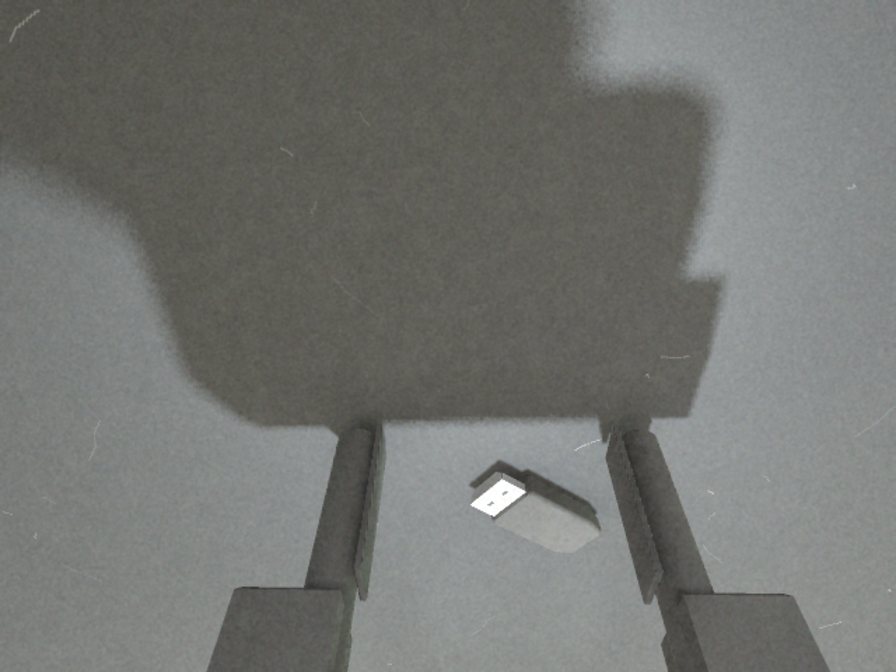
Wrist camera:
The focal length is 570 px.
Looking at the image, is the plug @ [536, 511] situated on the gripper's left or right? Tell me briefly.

Right, that's it.

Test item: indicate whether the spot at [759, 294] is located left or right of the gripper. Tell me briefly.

Right for the spot at [759, 294].

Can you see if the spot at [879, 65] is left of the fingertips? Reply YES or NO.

NO

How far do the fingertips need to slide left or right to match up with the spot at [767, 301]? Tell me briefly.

Estimate: 61 millimeters right.

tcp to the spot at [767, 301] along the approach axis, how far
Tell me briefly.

5 millimeters ahead.

